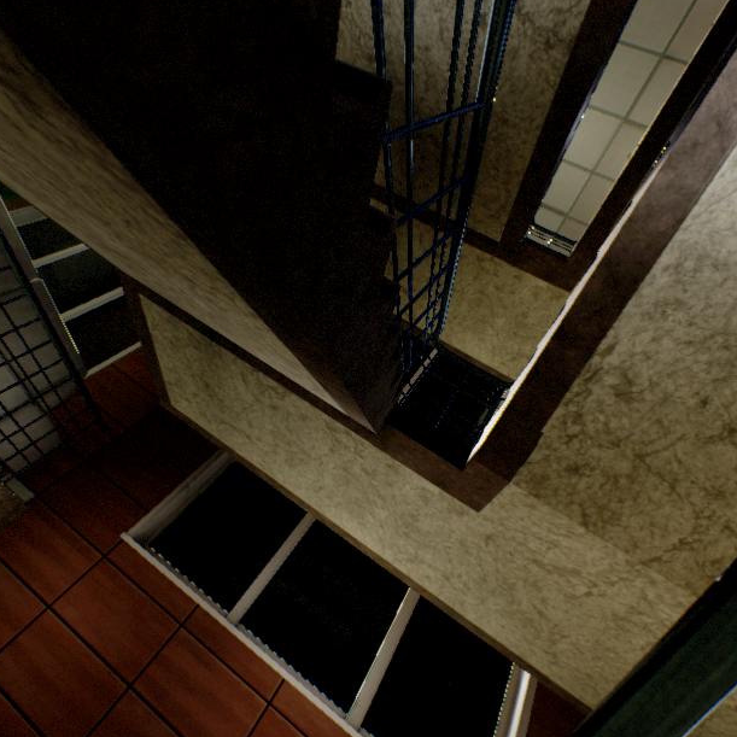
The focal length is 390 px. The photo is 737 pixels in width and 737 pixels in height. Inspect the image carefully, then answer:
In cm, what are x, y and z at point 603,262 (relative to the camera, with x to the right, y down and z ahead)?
(123, -55, 201)

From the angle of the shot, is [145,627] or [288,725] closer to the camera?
[288,725]

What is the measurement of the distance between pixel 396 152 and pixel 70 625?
5725 mm

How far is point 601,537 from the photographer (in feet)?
7.07

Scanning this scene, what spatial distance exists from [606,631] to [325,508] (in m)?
2.51

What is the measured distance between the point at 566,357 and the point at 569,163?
843cm

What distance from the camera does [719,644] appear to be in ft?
1.24

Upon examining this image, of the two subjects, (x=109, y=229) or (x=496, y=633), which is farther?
(x=496, y=633)

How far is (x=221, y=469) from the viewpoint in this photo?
4.59 m

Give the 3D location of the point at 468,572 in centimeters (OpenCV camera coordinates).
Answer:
(83, 169, 316)

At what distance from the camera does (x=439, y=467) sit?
2566mm

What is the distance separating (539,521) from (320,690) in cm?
268

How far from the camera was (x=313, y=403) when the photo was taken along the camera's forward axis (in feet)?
9.66

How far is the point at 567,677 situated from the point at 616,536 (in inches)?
83.6

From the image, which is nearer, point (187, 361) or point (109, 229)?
point (109, 229)

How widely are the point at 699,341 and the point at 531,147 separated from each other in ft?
8.35

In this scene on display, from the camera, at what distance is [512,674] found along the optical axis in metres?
3.77

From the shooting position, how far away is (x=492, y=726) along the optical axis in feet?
11.4

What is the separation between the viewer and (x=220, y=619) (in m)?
3.40

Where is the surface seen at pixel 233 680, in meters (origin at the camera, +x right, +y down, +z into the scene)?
(-1.14, 2.64, 3.23)

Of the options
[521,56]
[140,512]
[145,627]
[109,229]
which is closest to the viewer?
[109,229]

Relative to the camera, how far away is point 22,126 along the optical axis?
0.73 meters

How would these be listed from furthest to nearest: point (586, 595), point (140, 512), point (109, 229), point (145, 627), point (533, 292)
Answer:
point (533, 292) → point (140, 512) → point (145, 627) → point (586, 595) → point (109, 229)
